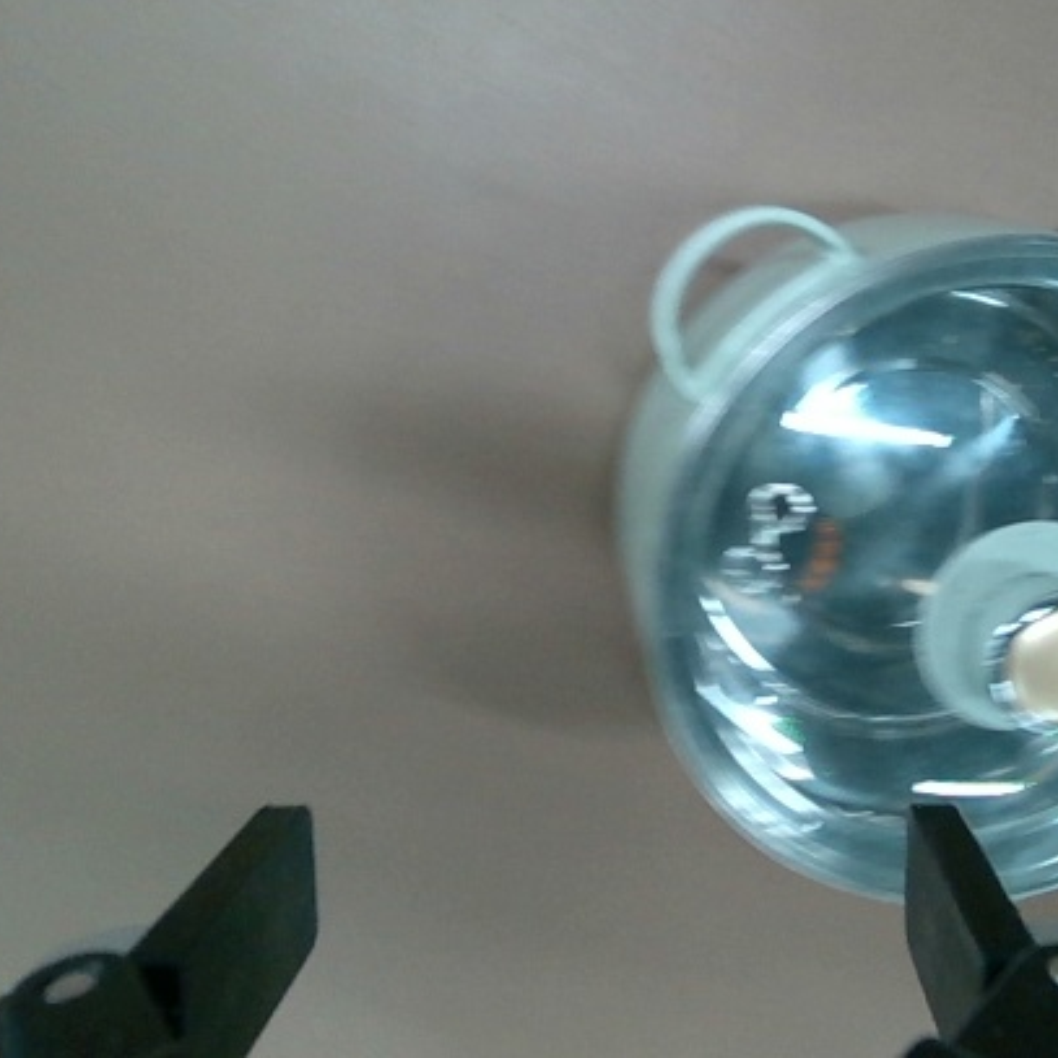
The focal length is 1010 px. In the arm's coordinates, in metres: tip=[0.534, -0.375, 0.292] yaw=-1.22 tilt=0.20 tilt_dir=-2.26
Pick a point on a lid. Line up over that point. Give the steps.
Lid: pixel (994, 549)
Spot straight below the gripper: (582, 409)
Offset right in the picture ≈ 0.121 m
Offset up in the picture ≈ -0.009 m
Picture right, in the arm's axes = (cos(yaw), sin(yaw)) = (cos(-1.22), sin(-1.22)) = (0.344, -0.939)
Picture up, in the arm's axes = (-sin(yaw), cos(yaw)) = (0.939, 0.344)
Move = offset right × picture right + offset up × picture up = 0.121 × (0.344, -0.939) + (-0.009) × (0.939, 0.344) = (0.033, -0.117) m
Goal = tip + move = (0.534, -0.375) + (0.033, -0.117) = (0.567, -0.492) m
Length of the move = √(0.033² + (-0.117)²) = 0.122 m
Already lined up (within 0.02 m)? 0.122 ≥ 0.02, so no
